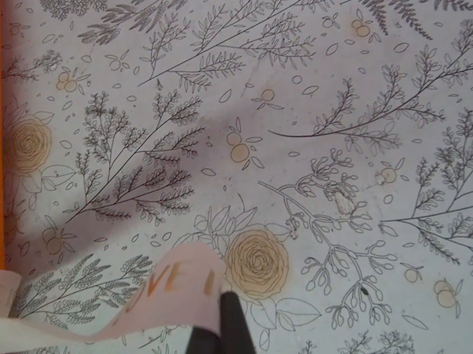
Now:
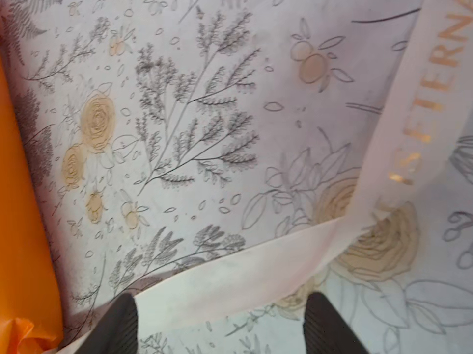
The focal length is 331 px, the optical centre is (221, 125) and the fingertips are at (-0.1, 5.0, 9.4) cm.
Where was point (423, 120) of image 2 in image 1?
[299, 201]
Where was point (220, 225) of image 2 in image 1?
[149, 255]
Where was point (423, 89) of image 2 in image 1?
[301, 183]
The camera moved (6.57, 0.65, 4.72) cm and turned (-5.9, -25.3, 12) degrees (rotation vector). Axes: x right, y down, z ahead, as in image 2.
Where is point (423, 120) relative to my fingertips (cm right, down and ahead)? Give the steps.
In image 1: (299, 201)
Lens distortion: small
With the camera's turn undone = (299, 201) rotated by (5.9, 25.3, -12) degrees = (496, 140)
Shift in x = 496 − 423 = 73 px
Pixels from centre = 496 − 221 = 275 px
Depth = (focal length × move right − pixels from centre × move ahead) ÷ shift = (331 × 6.57 − 275 × 4.72) ÷ 73 = (2174.67 − 1298) ÷ 73 = 876.67 ÷ 73 = 12.0 cm
Right of the camera = (x − centre x) × depth ÷ focal length = (423 − 221) × 12.0 ÷ 331 = 7.3 cm
Down from the camera = (y − centre y) × depth ÷ focal length = (120 − 125) × 12.0 ÷ 331 = -0.2 cm
Offset = (right, down, depth) − fingertips = (7.3, -0.2, 12.0) − (-0.1, 5.0, 9.4) = (7.4, -5.2, 2.6) cm
Is that point where the fingertips would close? no
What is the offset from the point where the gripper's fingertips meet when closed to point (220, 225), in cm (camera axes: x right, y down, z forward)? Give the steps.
In image 1: (149, 255)
Lens distortion: small
With the camera's turn undone = (149, 255) rotated by (5.9, 25.3, -12) degrees = (322, 215)
Shift in x = 322 − 220 = 102 px
Pixels from centre = 322 − 221 = 101 px
Depth = (focal length × move right − pixels from centre × move ahead) ÷ shift = (331 × 6.57 − 101 × 4.72) ÷ 102 = (2174.67 − 476.72) ÷ 102 = 1697.95 ÷ 102 = 16.6 cm
Right of the camera ≈ 0.0 cm
Down from the camera ≈ 4.7 cm
Offset = (right, down, depth) − fingertips = (0.0, 4.7, 16.6) − (-0.1, 5.0, 9.4) = (0.1, -0.3, 7.2) cm
Is that point where the fingertips would close? no
